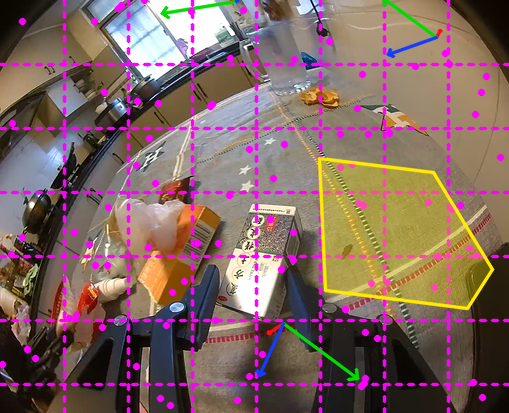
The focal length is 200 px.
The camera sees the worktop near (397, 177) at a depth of 0.139 metres.
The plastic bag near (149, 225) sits 0.143 metres from the camera.
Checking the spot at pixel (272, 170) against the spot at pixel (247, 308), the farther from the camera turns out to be the spot at pixel (272, 170).
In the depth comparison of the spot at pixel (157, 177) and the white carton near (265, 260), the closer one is the white carton near (265, 260).
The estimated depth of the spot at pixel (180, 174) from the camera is 0.299 metres.
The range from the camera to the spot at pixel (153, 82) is 1.347 metres.
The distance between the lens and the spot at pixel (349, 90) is 0.251 metres.
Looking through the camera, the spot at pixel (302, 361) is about 0.098 metres away.
